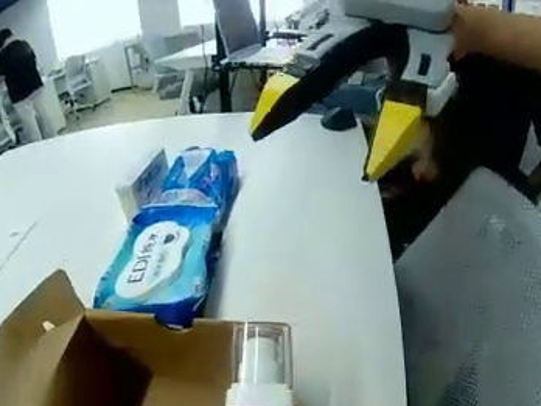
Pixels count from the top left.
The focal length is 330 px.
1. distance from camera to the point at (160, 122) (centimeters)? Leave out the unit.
81
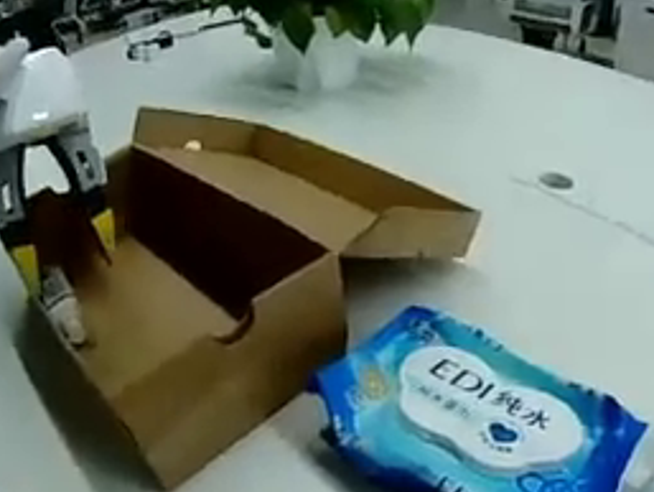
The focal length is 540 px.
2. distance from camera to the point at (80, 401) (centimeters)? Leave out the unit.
35
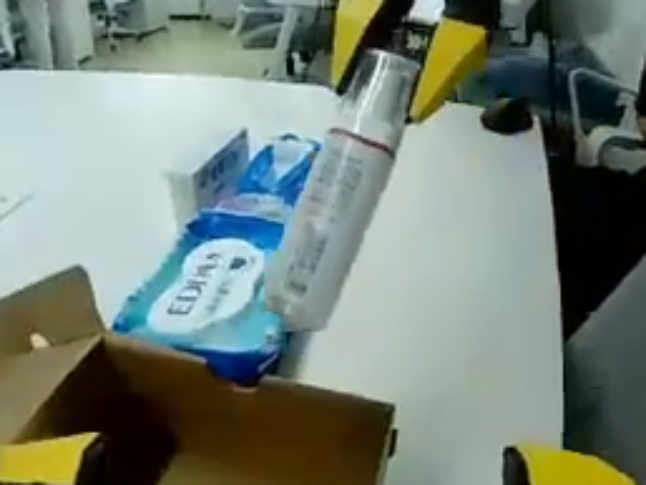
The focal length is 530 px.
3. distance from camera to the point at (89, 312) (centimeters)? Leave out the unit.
26
